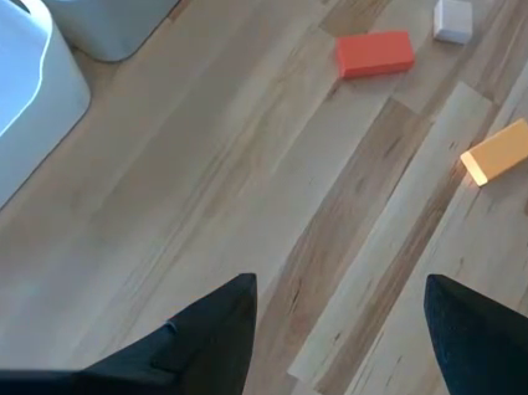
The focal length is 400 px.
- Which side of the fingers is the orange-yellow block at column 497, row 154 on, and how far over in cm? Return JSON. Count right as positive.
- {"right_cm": 13.8}
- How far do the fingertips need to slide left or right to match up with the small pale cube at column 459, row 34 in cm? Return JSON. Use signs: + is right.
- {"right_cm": 11.4}
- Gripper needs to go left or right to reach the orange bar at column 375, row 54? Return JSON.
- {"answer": "right"}
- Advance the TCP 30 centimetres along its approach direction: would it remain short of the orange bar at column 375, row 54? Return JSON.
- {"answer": false}
